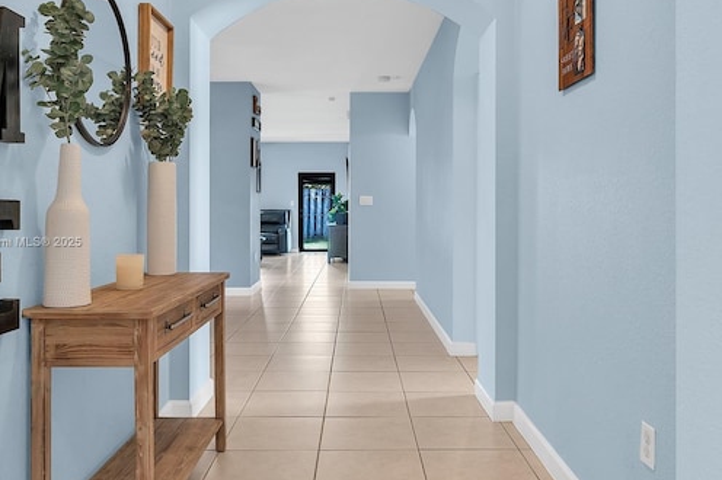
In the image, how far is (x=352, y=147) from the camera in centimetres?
812

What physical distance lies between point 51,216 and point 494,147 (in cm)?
202

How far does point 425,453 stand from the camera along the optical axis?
8.68 ft

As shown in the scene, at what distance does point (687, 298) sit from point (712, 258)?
0.12 meters

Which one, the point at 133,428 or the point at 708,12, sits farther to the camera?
the point at 133,428

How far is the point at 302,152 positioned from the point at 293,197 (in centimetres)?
113

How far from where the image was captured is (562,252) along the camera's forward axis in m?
2.30

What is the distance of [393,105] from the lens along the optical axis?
26.7ft

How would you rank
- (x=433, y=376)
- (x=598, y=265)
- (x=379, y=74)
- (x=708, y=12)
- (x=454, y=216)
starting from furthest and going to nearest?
(x=379, y=74) > (x=454, y=216) > (x=433, y=376) > (x=598, y=265) > (x=708, y=12)

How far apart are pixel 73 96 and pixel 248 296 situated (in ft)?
19.5

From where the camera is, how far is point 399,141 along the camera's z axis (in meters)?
8.12

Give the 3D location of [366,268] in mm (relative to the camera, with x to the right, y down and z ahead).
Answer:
(68, 374, 8209)

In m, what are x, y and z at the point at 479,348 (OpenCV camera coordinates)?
(0.64, 0.59, 3.39)

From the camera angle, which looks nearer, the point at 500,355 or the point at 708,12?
the point at 708,12

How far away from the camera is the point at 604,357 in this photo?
1896 mm

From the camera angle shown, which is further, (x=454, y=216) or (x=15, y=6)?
(x=454, y=216)

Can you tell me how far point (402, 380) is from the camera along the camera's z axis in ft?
12.5

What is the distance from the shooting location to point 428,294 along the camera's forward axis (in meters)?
5.97

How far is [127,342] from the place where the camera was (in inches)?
65.9

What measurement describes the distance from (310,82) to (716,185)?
6.76 m

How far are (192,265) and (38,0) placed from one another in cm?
157

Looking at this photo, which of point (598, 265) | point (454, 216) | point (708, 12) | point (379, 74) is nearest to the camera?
point (708, 12)

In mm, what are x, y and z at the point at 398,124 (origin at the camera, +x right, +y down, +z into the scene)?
(484, -1506, 8140)
